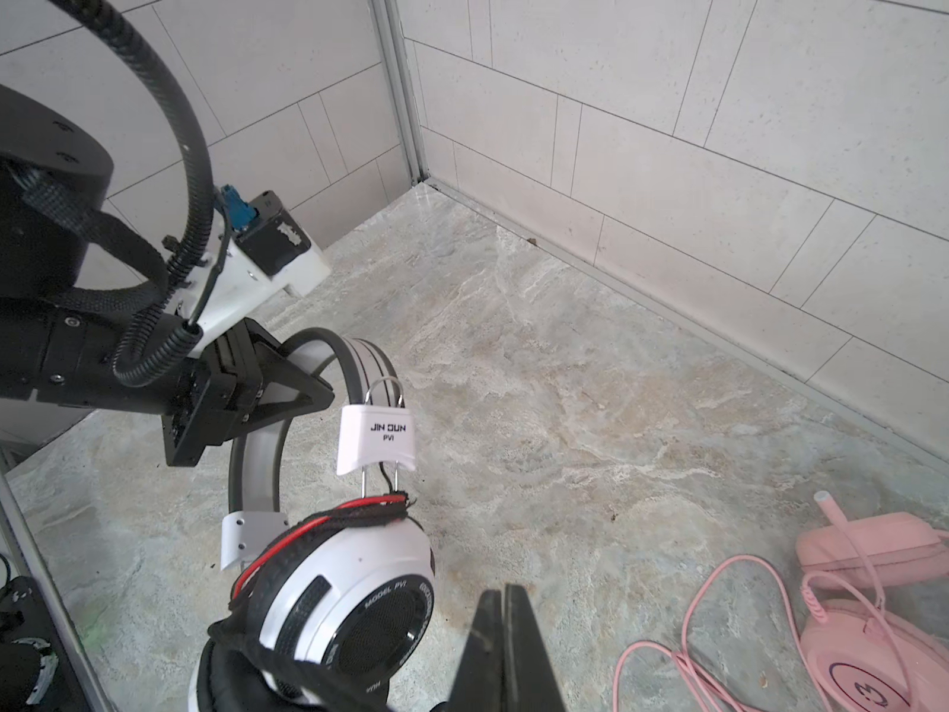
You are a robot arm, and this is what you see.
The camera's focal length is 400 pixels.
1. Give the horizontal offset in the image from the fingertips to the white headset at 347,586. Measure in centimetres. A rough figure will do.
My estimate is 7 cm to the left.
2. Forward distance along the approach axis, fingertips to the white headset at 347,586? Measure in centimetres. A rough figure will do.
7 cm forward.
